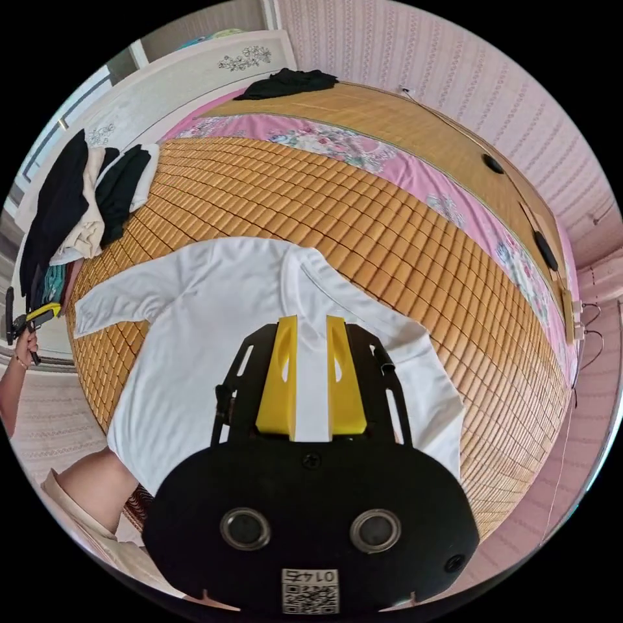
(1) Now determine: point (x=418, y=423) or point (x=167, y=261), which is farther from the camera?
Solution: Point (x=167, y=261)
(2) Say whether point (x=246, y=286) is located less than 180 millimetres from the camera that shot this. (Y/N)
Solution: N
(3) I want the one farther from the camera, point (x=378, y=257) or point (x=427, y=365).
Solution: Point (x=378, y=257)
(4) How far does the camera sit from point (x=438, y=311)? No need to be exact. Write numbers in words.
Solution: Two hundred fifty-five millimetres
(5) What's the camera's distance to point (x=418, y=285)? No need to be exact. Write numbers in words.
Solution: Two hundred sixty-two millimetres
